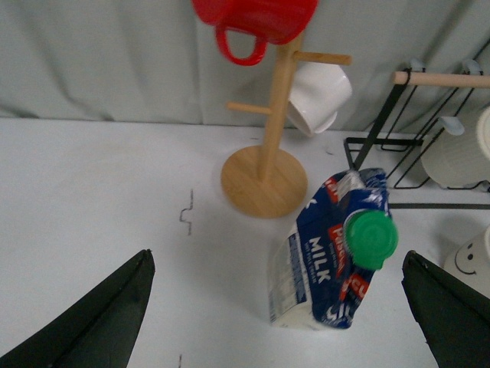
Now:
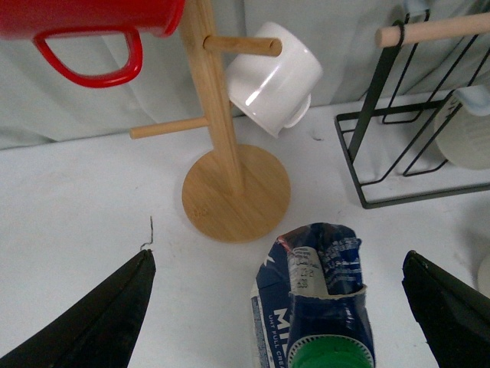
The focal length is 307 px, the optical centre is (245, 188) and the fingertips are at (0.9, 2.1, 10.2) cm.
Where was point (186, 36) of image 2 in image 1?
[283, 48]
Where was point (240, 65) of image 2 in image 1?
[300, 78]
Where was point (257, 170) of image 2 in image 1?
[283, 167]
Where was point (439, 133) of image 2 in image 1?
[424, 151]
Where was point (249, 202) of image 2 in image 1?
[275, 188]
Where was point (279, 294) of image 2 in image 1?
[315, 229]
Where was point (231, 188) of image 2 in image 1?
[264, 174]
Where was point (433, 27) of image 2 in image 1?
[429, 76]
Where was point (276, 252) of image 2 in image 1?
[320, 195]
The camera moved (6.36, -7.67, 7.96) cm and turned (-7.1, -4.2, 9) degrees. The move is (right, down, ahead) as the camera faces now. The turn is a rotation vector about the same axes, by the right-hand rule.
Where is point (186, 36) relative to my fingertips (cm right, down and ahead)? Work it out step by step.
Same point in image 1: (283, 48)
Lens distortion: small
Corrected for the turn = (283, 48) rotated by (7.1, 4.2, -9) degrees = (282, -9)
Shift in x = 282 - 186 = 96 px
Pixels from centre = 282 - 245 = 37 px
Depth = (focal length * move right - pixels from centre * move ahead) / shift = (307 * 6.36 - 37 * 7.96) / 96 = (1952.52 - 294.52) / 96 = 1658 / 96 = 17.3 cm
Right of the camera = (x - centre x) * depth / focal length = (186 - 245) * 17.3 / 307 = -3.3 cm
Down from the camera = (y - centre y) * depth / focal length = (36 - 188) * 17.3 / 307 = -8.6 cm
Offset = (right, down, depth) - fingertips = (-3.3, -8.6, 17.3) - (0.9, 2.1, 10.2) = (-4.2, -10.7, 7.1) cm
Would closing now pinch that exact spot? no
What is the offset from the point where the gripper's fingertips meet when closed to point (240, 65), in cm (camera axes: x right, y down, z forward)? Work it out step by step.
Same point in image 1: (300, 78)
Lens distortion: small
Corrected for the turn = (300, 78) rotated by (7.1, 4.2, -9) degrees = (305, 21)
Shift in x = 305 - 240 = 65 px
Pixels from centre = 305 - 245 = 60 px
Depth = (focal length * move right - pixels from centre * move ahead) / shift = (307 * 6.36 - 60 * 7.96) / 65 = (1952.52 - 477.6) / 65 = 1474.92 / 65 = 22.7 cm
Right of the camera = (x - centre x) * depth / focal length = (240 - 245) * 22.7 / 307 = -0.4 cm
Down from the camera = (y - centre y) * depth / focal length = (65 - 188) * 22.7 / 307 = -9.1 cm
Offset = (right, down, depth) - fingertips = (-0.4, -9.1, 22.7) - (0.9, 2.1, 10.2) = (-1.3, -11.2, 12.5) cm
Would closing now pinch that exact spot? no
